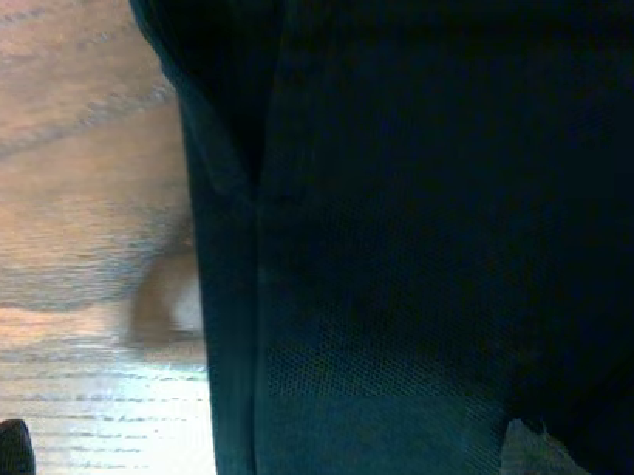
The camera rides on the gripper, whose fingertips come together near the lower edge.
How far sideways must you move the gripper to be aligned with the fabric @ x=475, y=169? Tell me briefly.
It comes to 3.8 cm to the right.
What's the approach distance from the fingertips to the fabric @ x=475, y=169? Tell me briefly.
Roughly 1.8 cm.
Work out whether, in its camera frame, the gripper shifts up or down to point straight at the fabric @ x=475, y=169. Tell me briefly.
Shift up, then it points at the fabric @ x=475, y=169.
